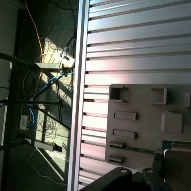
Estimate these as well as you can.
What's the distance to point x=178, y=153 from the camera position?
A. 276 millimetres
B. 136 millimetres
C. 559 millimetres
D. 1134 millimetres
B
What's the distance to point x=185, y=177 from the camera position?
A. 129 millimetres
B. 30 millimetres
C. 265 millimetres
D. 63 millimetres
A
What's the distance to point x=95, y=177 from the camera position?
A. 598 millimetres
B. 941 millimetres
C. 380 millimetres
C
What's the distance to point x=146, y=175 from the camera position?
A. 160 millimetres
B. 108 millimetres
B
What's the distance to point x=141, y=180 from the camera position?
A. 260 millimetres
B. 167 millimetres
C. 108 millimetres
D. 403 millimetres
C
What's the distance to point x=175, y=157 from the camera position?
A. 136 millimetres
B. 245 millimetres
A
